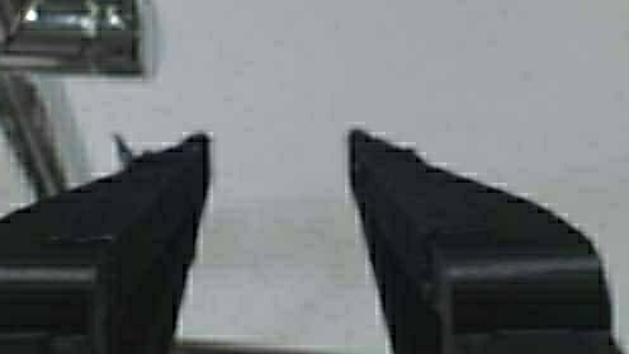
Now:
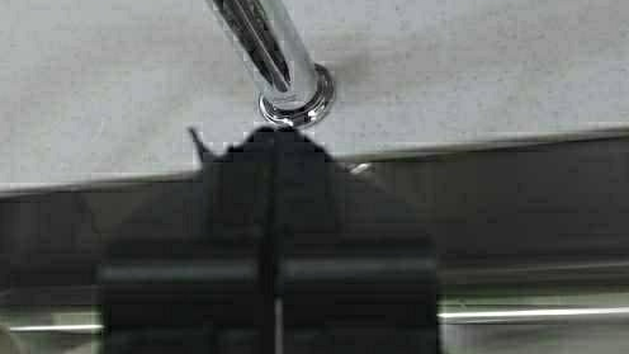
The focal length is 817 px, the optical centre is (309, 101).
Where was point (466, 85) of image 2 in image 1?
[264, 279]
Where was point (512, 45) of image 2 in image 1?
[320, 245]
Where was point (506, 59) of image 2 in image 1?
[311, 259]
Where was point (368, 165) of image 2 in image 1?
hidden
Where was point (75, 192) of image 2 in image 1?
out of view
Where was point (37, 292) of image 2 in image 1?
out of view
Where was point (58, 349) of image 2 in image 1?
out of view
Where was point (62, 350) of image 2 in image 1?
out of view
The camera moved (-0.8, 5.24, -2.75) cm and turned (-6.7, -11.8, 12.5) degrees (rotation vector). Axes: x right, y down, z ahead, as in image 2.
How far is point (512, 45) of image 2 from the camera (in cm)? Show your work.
Same point in image 1: (320, 245)
Lens distortion: small
Corrected for the turn = (320, 245) rotated by (6.7, 11.8, -12.5) degrees = (510, 127)
Disparity in y = 127 − 45 = 82 px
Pixels from centre = 127 − 101 = 26 px
Depth = (focal length × move down − pixels from centre × move ahead) ÷ disparity = (817 × 5.24 − 26 × (-2.75)) ÷ 82 = (4281.08 − (-71.5)) ÷ 82 = 4352.58 ÷ 82 = 53.1 cm
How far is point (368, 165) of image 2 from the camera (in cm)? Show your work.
Same point in image 1: hidden, so can't triangulate
Depth by eye ≈ 51.8 cm
